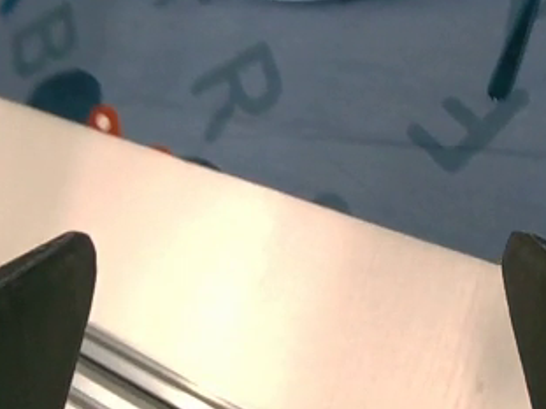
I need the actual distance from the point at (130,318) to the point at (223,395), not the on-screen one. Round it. approximately 3 inches
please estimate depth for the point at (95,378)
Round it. approximately 17 inches
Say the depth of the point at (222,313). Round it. approximately 16 inches
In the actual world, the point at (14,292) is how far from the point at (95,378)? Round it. approximately 13 inches
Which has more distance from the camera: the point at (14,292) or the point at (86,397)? the point at (86,397)
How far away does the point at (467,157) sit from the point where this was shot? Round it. approximately 14 inches
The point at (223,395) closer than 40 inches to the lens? yes
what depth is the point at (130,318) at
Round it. approximately 17 inches
